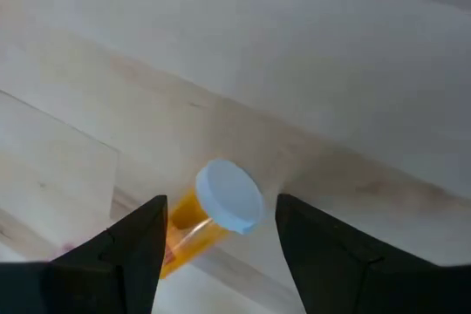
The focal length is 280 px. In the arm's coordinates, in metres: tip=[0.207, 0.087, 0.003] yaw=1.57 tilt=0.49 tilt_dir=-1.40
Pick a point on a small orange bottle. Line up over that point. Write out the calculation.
Small orange bottle: pixel (215, 209)
Where the gripper would land: (224, 207)
Gap right in the image ≈ -0.002 m
Gap up in the image ≈ 0.002 m
Image right, in the arm's axes = (cos(yaw), sin(yaw)) = (cos(1.57), sin(1.57)) = (0.001, 1.000)
Image up, in the arm's axes = (-sin(yaw), cos(yaw)) = (-1.000, 0.001)
Move = gap right × image right + gap up × image up = -0.002 × (0.001, 1.000) + 0.002 × (-1.000, 0.001) = (-0.002, -0.002) m
Target = tip + move = (0.207, 0.087) + (-0.002, -0.002) = (0.205, 0.085) m
Length of the move = √((-0.002)² + (-0.002)²) = 0.003 m
Already lined up (within 0.02 m)? 0.003 < 0.02, so yes
